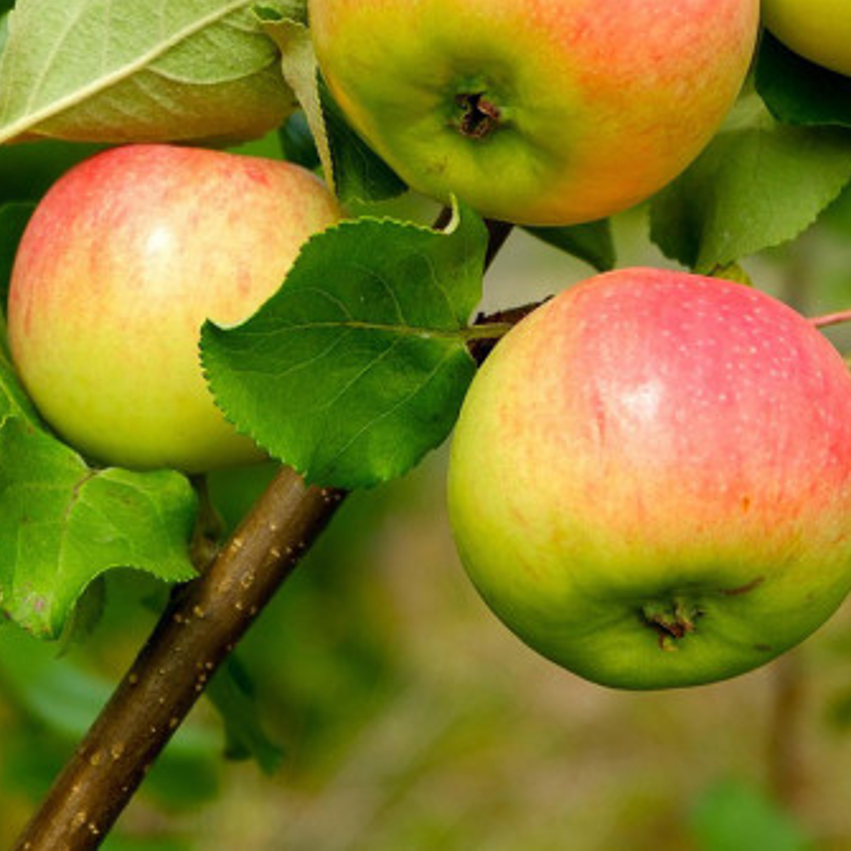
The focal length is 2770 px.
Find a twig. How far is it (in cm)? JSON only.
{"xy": [189, 651], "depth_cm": 49.3}
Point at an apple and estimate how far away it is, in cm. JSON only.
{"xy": [532, 3], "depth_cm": 44.2}
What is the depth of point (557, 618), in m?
0.457
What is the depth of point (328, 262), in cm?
44.9
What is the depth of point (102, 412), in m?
0.480
